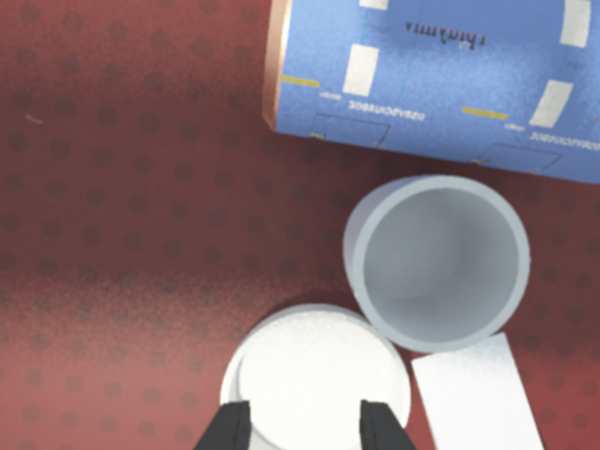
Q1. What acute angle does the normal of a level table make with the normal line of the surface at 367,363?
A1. 0°

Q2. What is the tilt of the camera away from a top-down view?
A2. 8°

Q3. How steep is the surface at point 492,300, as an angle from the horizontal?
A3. 89°

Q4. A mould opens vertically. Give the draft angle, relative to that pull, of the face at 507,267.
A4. 1°

